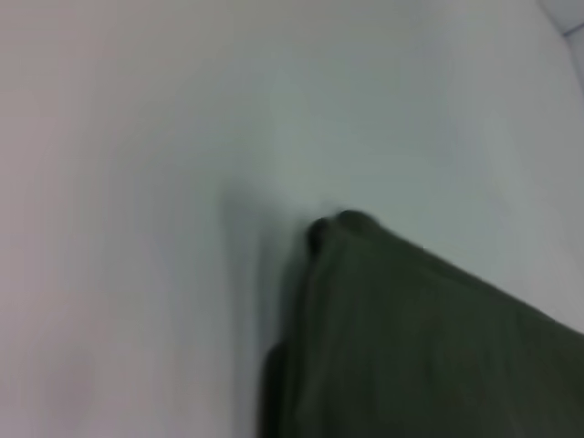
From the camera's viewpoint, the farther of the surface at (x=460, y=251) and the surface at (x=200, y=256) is the surface at (x=460, y=251).
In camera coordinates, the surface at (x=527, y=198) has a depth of 61.3 cm.
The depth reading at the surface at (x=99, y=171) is 24.1 cm.
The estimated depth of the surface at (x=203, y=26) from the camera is 32.3 cm.
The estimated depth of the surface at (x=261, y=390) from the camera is 25.7 cm.
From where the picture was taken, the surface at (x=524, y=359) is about 45.2 cm away.
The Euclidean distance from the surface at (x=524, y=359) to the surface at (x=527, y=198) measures 22.3 cm.
